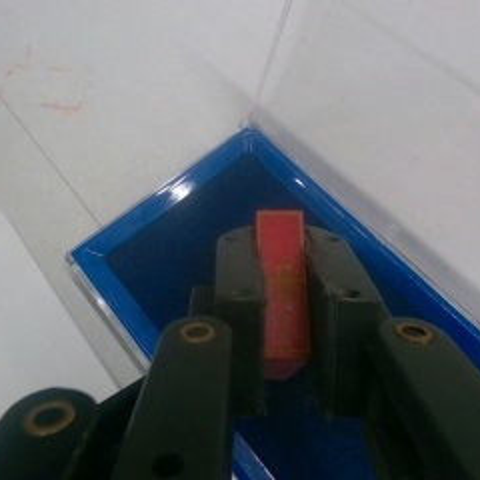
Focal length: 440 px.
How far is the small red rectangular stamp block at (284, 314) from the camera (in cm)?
10.3
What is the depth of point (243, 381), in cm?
7.9
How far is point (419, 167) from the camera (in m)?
0.177
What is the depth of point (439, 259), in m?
0.160
